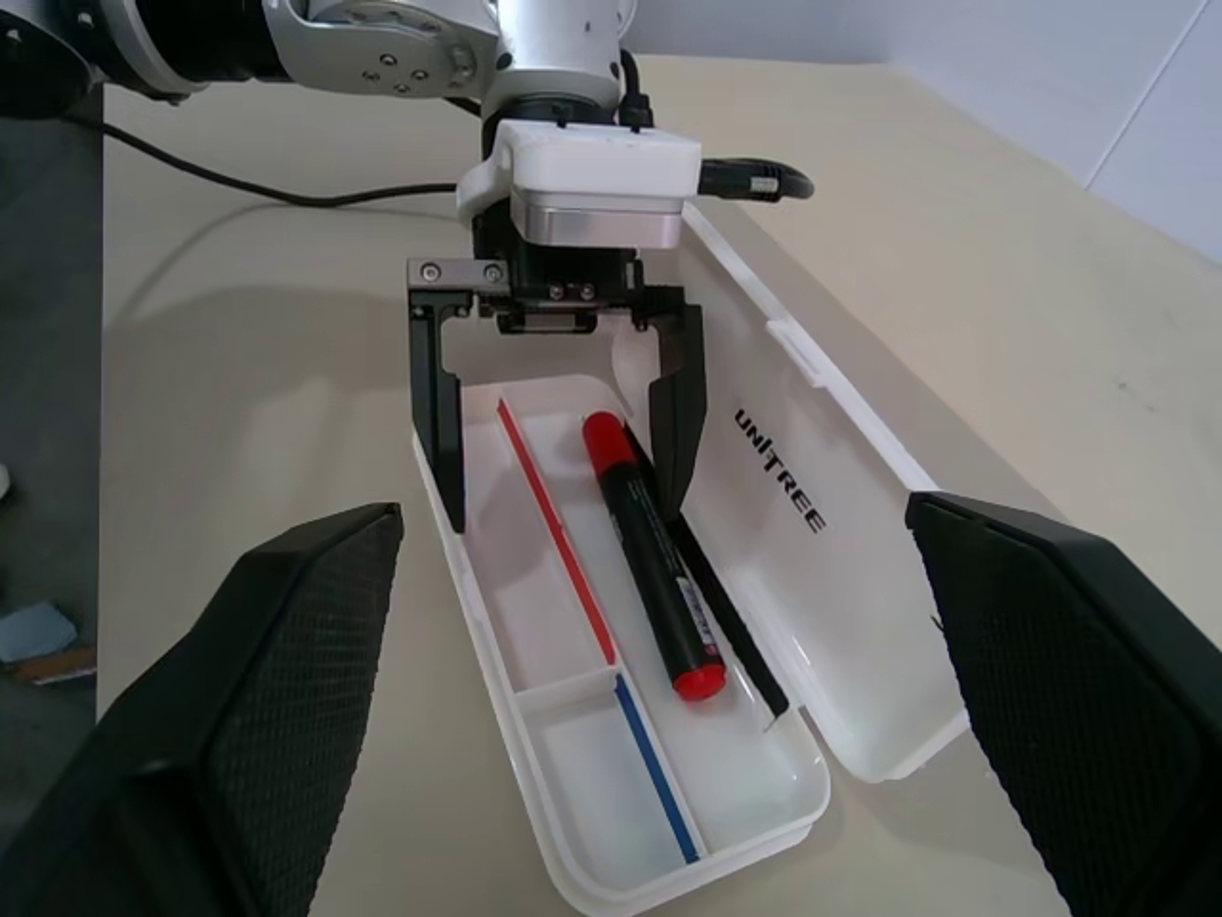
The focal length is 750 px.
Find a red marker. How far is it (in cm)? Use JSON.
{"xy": [650, 554], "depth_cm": 26.8}
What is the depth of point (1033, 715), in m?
0.073
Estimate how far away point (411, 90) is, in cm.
26.5
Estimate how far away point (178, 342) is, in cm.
33.1
